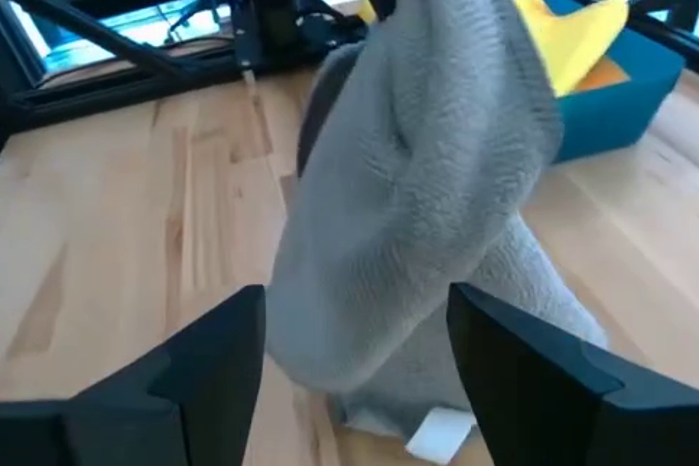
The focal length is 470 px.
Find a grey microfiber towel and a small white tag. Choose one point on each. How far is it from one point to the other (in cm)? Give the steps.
Grey microfiber towel: at (426, 179), depth ≈ 12.3 cm
Small white tag: at (438, 434), depth ≈ 22.0 cm
Offset in the image plane ≈ 11.5 cm
Depth offset = 22.0 - 12.3 = 9.7 cm
Total distance = √(offset in the image plane² + depth offset²) = √(11.5² + 9.7²) = 15.0 cm
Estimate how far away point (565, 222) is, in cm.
32.7
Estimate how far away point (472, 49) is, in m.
0.121
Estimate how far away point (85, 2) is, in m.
0.766
